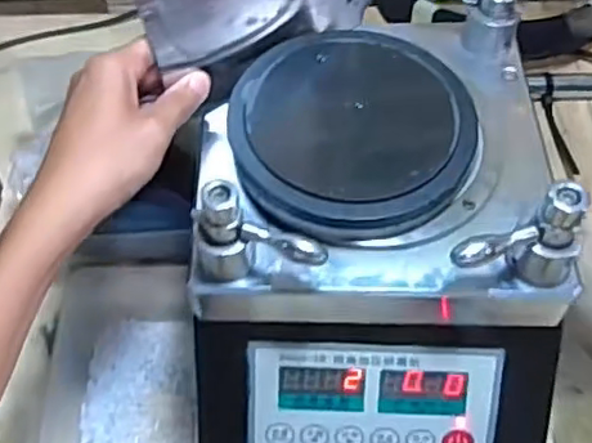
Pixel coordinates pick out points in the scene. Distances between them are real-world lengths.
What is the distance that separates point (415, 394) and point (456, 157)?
0.493 ft

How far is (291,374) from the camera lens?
18.74 inches

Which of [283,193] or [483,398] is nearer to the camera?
[283,193]

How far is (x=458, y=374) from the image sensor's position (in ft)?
1.565

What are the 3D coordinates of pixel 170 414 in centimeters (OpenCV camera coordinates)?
(-10.3, 15.5, 61.6)

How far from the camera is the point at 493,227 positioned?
1.462 ft

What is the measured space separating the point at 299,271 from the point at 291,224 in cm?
2.7

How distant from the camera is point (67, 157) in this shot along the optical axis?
0.396 metres

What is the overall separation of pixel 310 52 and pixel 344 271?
146 millimetres

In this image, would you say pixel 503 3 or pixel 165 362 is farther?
pixel 165 362

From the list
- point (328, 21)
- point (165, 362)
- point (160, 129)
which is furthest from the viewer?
point (165, 362)

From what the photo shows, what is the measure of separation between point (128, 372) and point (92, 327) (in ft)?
0.174

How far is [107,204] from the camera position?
1.305ft

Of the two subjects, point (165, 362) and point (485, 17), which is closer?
point (485, 17)

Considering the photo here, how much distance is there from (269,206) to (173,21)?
127 millimetres

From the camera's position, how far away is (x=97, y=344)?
0.639m

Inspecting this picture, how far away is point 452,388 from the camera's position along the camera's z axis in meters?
0.480

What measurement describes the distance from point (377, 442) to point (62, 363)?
27.8cm

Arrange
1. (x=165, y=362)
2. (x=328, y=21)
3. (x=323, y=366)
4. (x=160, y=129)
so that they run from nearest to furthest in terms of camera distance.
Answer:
(x=160, y=129)
(x=323, y=366)
(x=328, y=21)
(x=165, y=362)

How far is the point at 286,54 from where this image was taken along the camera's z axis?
1.565 ft

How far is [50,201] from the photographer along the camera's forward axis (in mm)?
384

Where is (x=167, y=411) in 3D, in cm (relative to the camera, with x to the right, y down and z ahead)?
(-10.5, 15.3, 61.6)

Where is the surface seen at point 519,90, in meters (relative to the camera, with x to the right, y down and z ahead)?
(0.147, -0.087, 0.502)
